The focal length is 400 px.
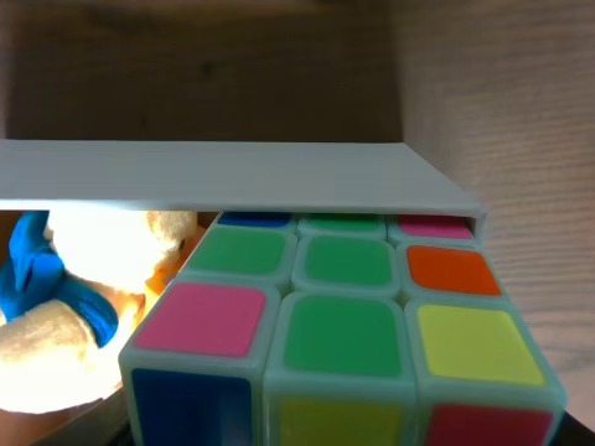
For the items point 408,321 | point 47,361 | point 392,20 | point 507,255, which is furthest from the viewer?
point 507,255

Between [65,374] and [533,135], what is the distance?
210mm

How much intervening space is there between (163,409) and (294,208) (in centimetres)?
4.9

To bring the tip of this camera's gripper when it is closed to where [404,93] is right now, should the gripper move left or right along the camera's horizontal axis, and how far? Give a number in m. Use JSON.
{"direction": "right", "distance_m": 0.040}

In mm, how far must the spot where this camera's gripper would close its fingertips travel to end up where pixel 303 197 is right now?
41

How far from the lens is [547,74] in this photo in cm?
16.4

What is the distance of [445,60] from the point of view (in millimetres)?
167

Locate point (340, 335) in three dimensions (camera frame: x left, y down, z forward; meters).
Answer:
(-0.007, 0.017, 0.062)

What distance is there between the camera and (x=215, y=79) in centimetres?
18.0

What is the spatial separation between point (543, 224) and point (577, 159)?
0.034m

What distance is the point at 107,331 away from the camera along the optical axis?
0.146 m

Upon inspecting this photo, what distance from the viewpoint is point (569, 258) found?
18.8 cm

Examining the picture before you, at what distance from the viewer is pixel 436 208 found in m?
0.091

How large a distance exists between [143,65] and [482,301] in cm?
17.2

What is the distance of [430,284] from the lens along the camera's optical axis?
7.3cm

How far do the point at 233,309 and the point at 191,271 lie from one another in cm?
1.3

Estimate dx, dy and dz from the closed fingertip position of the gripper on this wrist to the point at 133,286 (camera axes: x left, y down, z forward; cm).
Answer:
(6.7, -1.1, 5.6)

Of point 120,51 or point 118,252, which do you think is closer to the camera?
point 118,252

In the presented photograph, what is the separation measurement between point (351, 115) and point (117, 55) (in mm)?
106

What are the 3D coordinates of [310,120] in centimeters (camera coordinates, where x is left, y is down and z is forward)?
(-0.6, -4.6, 18.1)

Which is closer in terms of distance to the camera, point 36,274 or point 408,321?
point 408,321

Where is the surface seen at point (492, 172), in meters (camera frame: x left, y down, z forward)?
(-0.091, -0.023, 0.179)

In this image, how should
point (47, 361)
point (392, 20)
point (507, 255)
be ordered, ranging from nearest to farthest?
point (47, 361) < point (392, 20) < point (507, 255)

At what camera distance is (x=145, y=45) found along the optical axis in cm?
17.8

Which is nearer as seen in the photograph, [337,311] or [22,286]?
[337,311]

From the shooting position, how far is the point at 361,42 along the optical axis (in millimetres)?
169

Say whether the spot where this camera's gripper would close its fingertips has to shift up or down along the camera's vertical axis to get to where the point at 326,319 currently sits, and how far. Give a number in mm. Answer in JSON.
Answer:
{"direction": "up", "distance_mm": 19}
